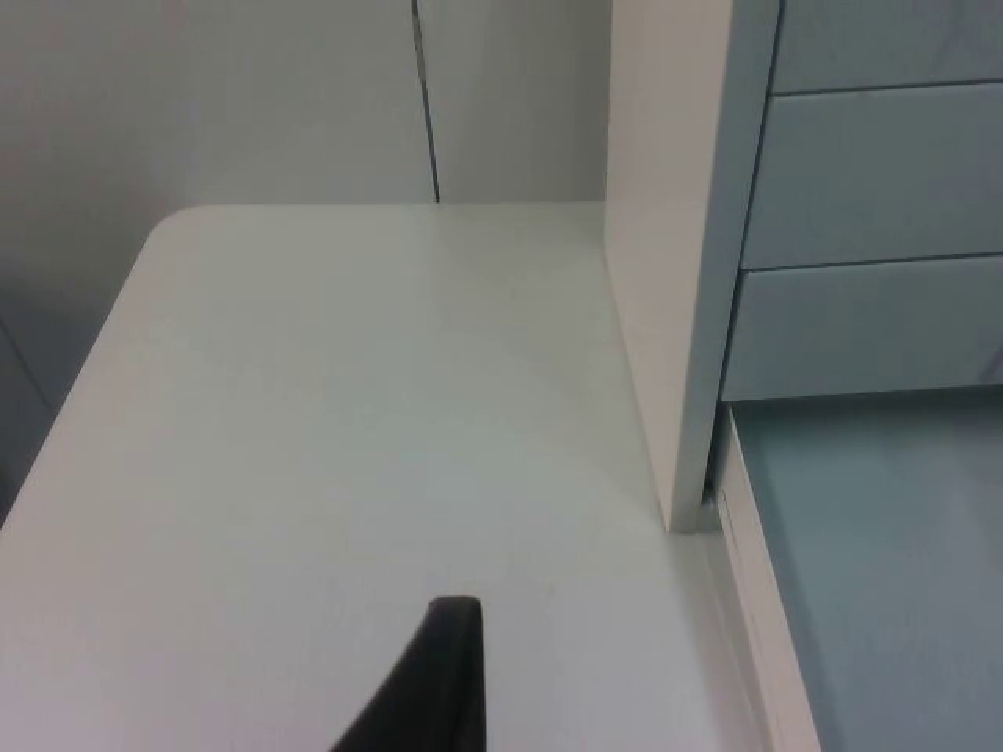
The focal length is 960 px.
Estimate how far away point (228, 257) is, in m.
0.71
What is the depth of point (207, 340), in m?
0.64
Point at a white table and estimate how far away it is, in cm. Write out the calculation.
Location: (359, 437)
Opposite edges: (30, 477), (649, 477)
Apparent size = 649 − 30 = 619 px
Actual size ≈ 35.3 cm
Distance = focal length × actual size / apparent size = 960 × 35.3 / 619 = 54.7 cm
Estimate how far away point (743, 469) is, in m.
0.45
